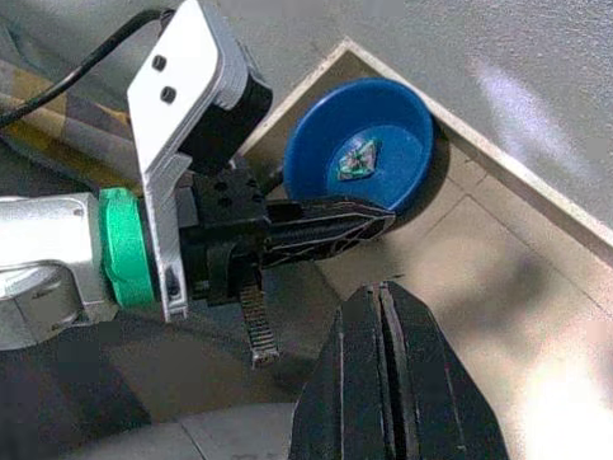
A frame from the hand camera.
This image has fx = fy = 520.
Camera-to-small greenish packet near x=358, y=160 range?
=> 0.980 m
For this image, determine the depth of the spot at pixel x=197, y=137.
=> 0.181 m
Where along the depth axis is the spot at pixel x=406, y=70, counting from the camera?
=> 0.852 m
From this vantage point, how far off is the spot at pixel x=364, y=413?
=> 0.071 m
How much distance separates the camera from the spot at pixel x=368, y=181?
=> 1.005 m
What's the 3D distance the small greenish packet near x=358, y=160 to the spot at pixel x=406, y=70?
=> 0.198 m
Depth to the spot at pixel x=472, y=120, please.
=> 0.767 m
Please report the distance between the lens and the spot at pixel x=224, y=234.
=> 0.237 m
